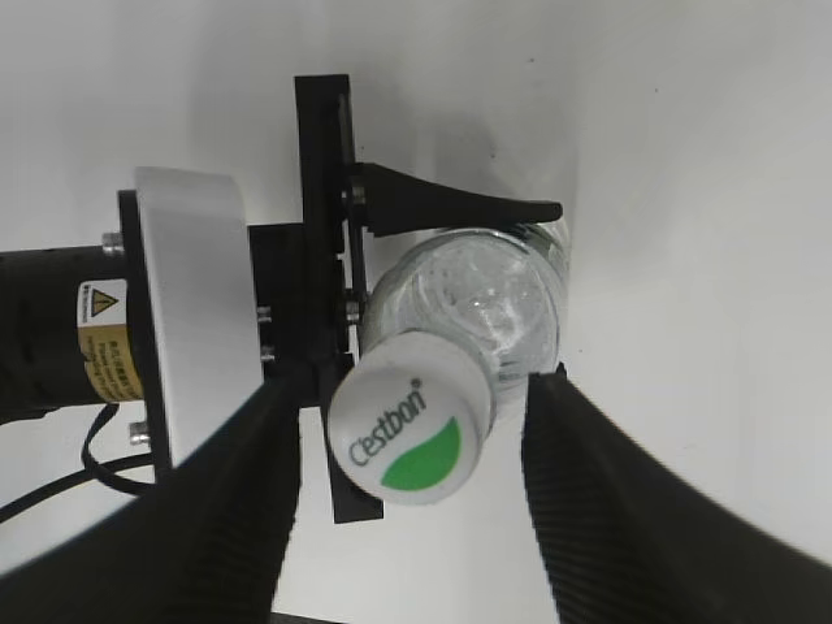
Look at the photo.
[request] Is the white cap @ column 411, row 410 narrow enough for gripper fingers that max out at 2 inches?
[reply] Yes
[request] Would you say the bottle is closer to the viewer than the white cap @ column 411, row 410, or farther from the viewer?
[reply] Farther
